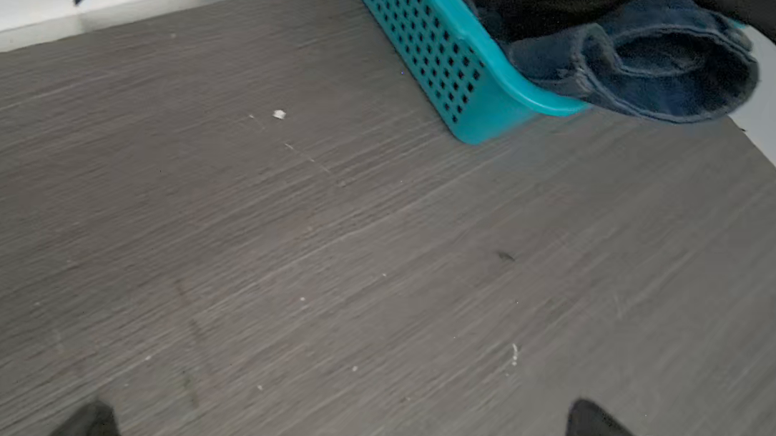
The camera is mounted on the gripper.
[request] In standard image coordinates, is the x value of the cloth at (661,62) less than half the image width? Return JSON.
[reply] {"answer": "no"}
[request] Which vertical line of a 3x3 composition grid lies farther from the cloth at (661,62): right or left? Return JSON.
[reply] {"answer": "left"}
